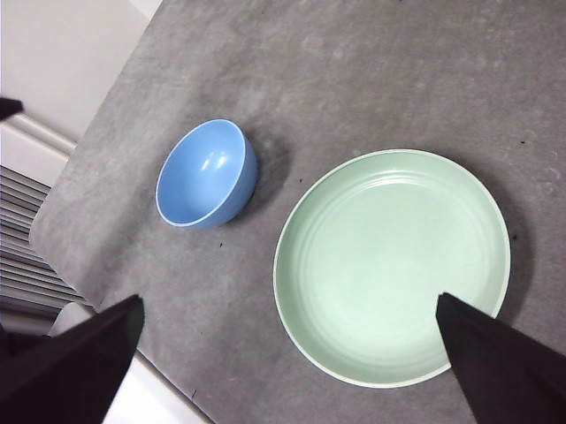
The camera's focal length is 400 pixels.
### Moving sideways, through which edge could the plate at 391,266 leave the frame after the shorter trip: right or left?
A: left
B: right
B

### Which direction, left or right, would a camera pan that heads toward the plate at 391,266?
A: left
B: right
B

